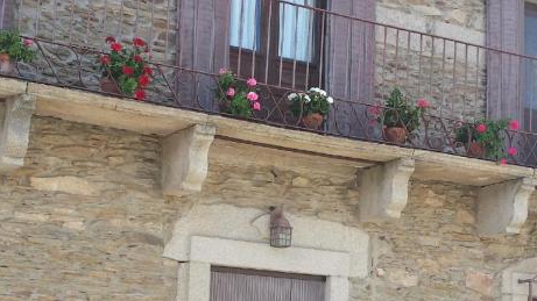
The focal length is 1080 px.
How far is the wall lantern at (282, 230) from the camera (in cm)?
780.5
